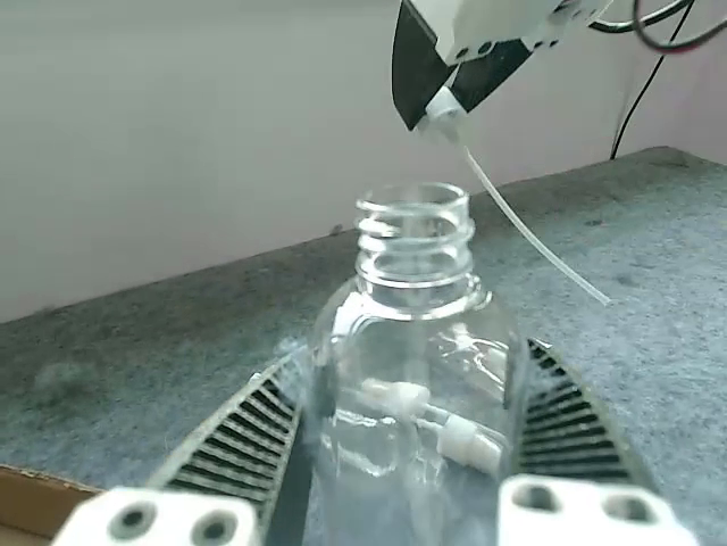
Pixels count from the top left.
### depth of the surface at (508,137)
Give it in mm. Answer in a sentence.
The distance from the camera to the surface at (508,137) is 567 millimeters.

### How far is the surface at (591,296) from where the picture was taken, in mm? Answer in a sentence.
In camera coordinates, the surface at (591,296) has a depth of 399 millimeters.

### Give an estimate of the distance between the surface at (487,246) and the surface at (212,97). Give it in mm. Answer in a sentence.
Measured point to point, the surface at (487,246) and the surface at (212,97) are 273 millimeters apart.

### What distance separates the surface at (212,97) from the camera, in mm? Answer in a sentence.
Seen from the camera, the surface at (212,97) lies at a depth of 412 millimeters.

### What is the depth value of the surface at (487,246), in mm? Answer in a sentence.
The surface at (487,246) has a depth from the camera of 482 millimeters.

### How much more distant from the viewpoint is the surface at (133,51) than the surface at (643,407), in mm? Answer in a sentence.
Compared with the surface at (643,407), the surface at (133,51) is farther from the lens by 79 millimeters.

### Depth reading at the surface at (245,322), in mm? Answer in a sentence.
The surface at (245,322) is at a depth of 398 millimeters.

